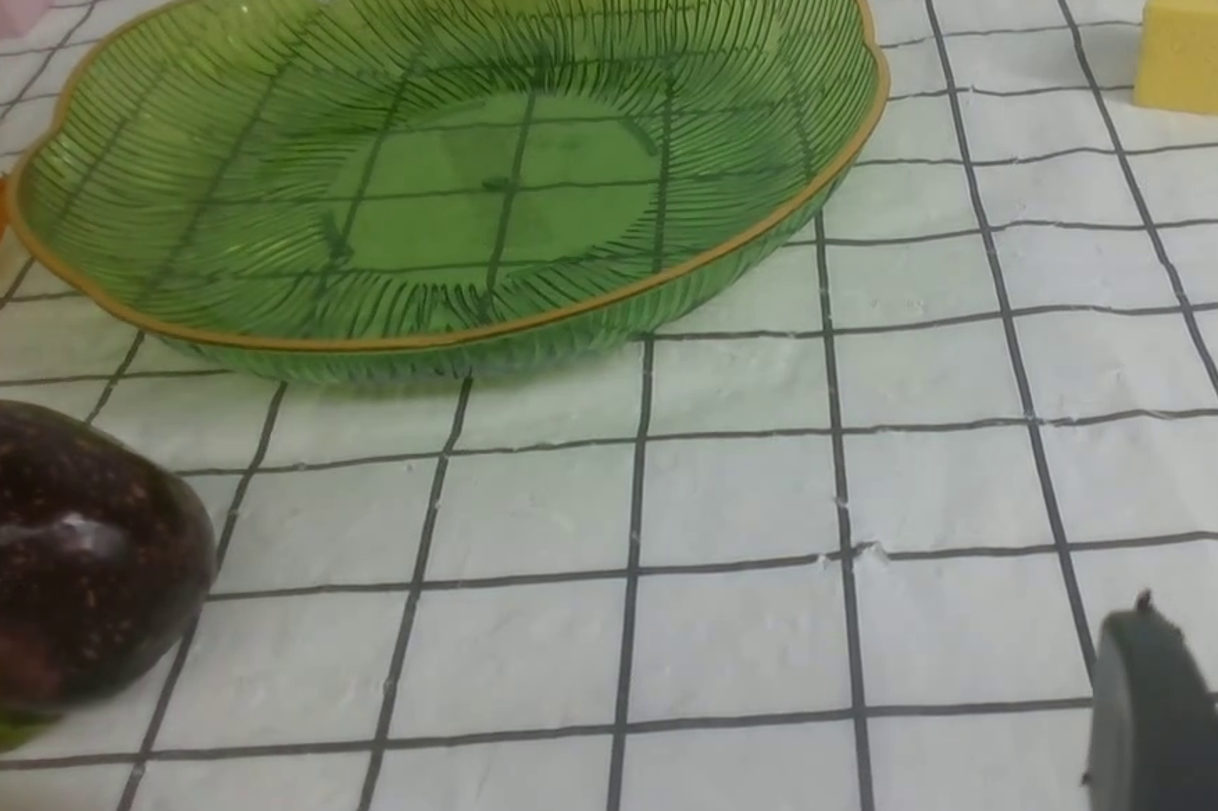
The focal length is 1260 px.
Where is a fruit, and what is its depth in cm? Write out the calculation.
Position in the image: (40, 533)
Edges: (43, 408), (43, 714)
Size in the image = 714 - 408 = 306 px
Actual size: about 5.9 cm
Depth = focal length * actual size / size in the image = 1260 * 5.9 / 306 = 24.3 cm
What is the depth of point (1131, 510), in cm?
28.2
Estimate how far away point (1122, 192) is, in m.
0.374
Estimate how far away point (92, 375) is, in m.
0.341
